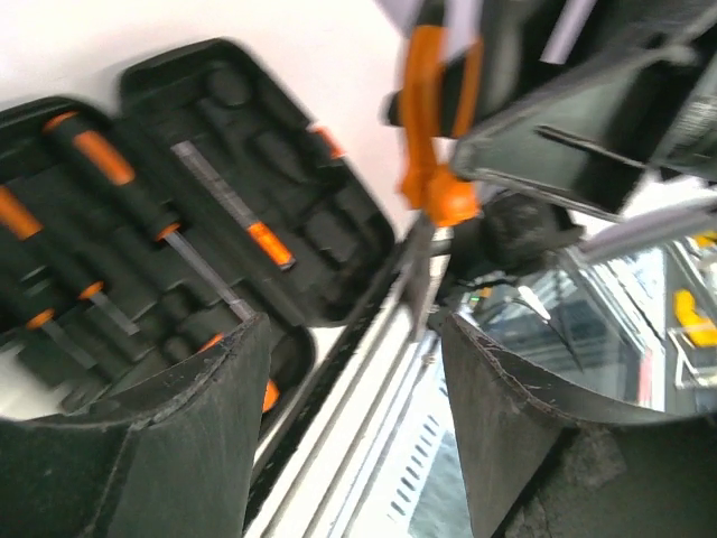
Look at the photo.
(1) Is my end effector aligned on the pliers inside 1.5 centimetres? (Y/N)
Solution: N
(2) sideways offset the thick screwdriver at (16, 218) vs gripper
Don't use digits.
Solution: twenty centimetres left
